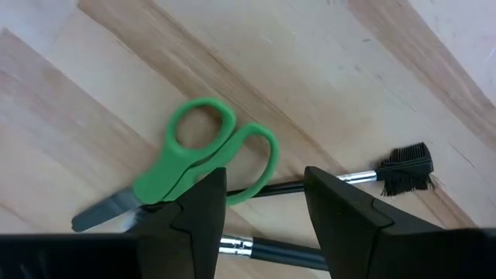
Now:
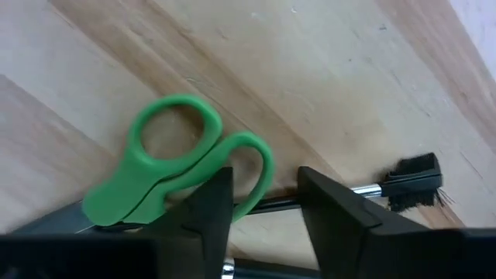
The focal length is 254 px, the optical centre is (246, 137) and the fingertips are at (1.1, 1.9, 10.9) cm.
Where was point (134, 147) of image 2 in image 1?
[170, 140]
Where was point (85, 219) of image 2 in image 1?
[136, 198]
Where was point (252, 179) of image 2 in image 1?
[262, 165]
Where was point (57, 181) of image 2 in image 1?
[116, 169]
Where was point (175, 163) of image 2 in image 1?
[201, 152]
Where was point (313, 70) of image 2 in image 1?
[312, 77]
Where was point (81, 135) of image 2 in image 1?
[134, 133]
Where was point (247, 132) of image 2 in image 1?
[258, 125]
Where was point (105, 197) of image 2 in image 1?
[150, 179]
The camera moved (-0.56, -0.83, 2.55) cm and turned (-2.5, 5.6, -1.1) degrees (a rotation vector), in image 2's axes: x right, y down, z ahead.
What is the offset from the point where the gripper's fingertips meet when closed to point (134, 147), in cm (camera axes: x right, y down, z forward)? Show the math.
Same point in image 1: (170, 140)
Lens distortion: small
With the camera's turn undone = (170, 140) rotated by (2.5, -5.6, 1.1) degrees = (142, 127)
Disparity in y = 127 - 147 = -20 px
Pixels from centre = 127 - 137 = -10 px
Depth = (focal length * move down - pixels from centre * move ahead) / disparity = (254 * (-0.83) - (-10) * 2.55) / (-20) = (-210.82 - (-25.5)) / (-20) = -185.32 / (-20) = 9.3 cm
Right of the camera = (x - centre x) * depth / focal length = (134 - 246) * 9.3 / 254 = -4.1 cm
Down from the camera = (y - centre y) * depth / focal length = (147 - 137) * 9.3 / 254 = 0.4 cm
Offset = (right, down, depth) - fingertips = (-4.1, 0.4, 9.3) - (1.1, 1.9, 10.9) = (-5.2, -1.5, -1.6) cm
Between the fingers? no
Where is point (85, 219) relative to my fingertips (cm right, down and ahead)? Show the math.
Same point in image 1: (136, 198)
Lens distortion: small
With the camera's turn undone = (136, 198) rotated by (2.5, -5.6, 1.1) degrees = (105, 187)
Disparity in y = 187 - 219 = -32 px
Pixels from centre = 187 - 137 = 50 px
Depth = (focal length * move down - pixels from centre * move ahead) / disparity = (254 * (-0.83) - 50 * 2.55) / (-32) = (-210.82 - 127.5) / (-32) = -338.32 / (-32) = 10.6 cm
Right of the camera = (x - centre x) * depth / focal length = (85 - 246) * 10.6 / 254 = -6.7 cm
Down from the camera = (y - centre y) * depth / focal length = (219 - 137) * 10.6 / 254 = 3.4 cm
Offset = (right, down, depth) - fingertips = (-6.7, 3.4, 10.6) - (1.1, 1.9, 10.9) = (-7.8, 1.5, -0.3) cm
Between the fingers? no
